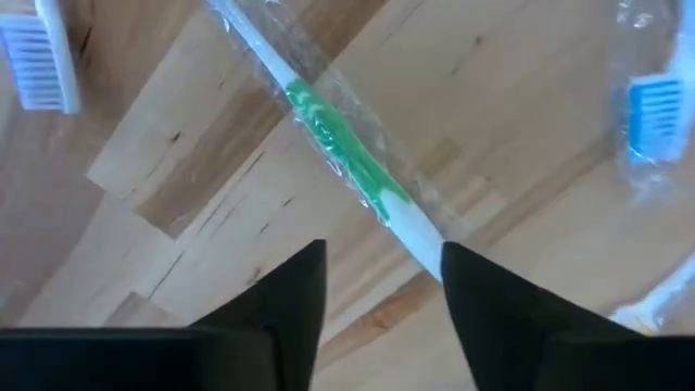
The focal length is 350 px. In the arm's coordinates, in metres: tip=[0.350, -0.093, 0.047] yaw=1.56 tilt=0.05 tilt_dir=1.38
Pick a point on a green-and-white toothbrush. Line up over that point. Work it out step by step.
Green-and-white toothbrush: at (402, 215)
Going straight down, the gripper lands at: (370, 213)
Offset right in the image ~ 0.011 m
Offset up in the image ~ 0.003 m
Image right, in the arm's axes = (cos(yaw), sin(yaw)) = (cos(1.56), sin(1.56)) = (0.011, 1.000)
Image up, in the arm's axes = (-sin(yaw), cos(yaw)) = (-1.000, 0.011)
Move = offset right * image right + offset up * image up = 0.011 * (0.011, 1.000) + 0.003 * (-1.000, 0.011) = (-0.003, 0.011) m
Goal = tip + move = (0.350, -0.093) + (-0.003, 0.011) = (0.347, -0.082) m
Length of the move = sqrt((-0.003)**2 + 0.011**2) = 0.011 m
Lined up before moving (within 0.02 m)? 0.011 < 0.02, so yes
